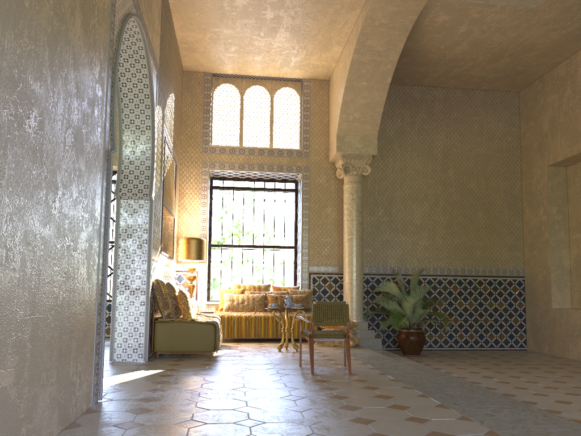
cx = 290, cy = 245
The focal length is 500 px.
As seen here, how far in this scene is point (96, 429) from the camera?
4.88m

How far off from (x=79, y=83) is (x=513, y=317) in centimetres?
1458

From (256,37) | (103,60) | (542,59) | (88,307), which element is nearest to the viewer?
(88,307)

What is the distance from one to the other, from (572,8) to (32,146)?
12.4 m

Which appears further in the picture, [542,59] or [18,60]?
[542,59]

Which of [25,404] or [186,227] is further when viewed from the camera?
[186,227]

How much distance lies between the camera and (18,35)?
3.63 meters

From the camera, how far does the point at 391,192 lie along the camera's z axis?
15.6 meters

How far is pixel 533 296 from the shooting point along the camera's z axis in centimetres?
1546

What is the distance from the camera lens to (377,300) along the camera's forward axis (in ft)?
50.1

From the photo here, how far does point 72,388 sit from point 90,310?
36.6 inches

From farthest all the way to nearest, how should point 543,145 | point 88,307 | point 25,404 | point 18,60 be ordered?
point 543,145 → point 88,307 → point 25,404 → point 18,60

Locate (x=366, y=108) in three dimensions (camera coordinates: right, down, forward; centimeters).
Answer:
(211, -383, 1401)

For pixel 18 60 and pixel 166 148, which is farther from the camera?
pixel 166 148

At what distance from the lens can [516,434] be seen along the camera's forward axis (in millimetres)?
4891

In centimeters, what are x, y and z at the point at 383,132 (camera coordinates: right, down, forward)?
(292, -357, 1579)

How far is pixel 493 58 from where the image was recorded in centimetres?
1417

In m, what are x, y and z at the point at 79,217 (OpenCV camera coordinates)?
(-2.18, -0.30, 5.17)

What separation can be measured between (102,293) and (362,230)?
952cm

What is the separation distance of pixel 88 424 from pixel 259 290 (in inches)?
379

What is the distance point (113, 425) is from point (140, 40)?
6495 mm

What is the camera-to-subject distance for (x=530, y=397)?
852 cm

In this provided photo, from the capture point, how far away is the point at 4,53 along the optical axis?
3420mm
